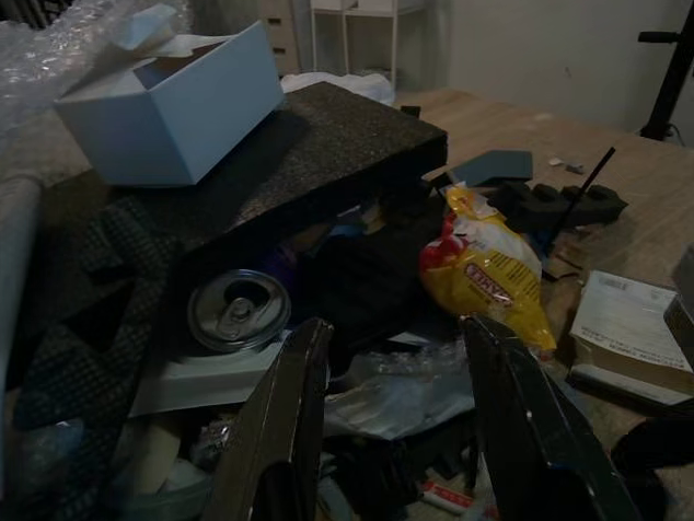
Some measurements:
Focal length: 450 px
more remote of the surface at [51, 244] and the surface at [405, 206]: The surface at [405, 206]
the surface at [339, 487] ↔ the surface at [369, 212] distance: 222 millimeters
viewer distance to the surface at [339, 487]: 223 millimeters
the surface at [322, 169] depth: 219 millimeters
the surface at [568, 196] distance to camera: 355 millimeters
the surface at [327, 197] depth estimate: 210 millimeters
the surface at [369, 212] depth value: 382 millimeters
line length the surface at [568, 196] to the surface at [405, 206]: 132 millimeters
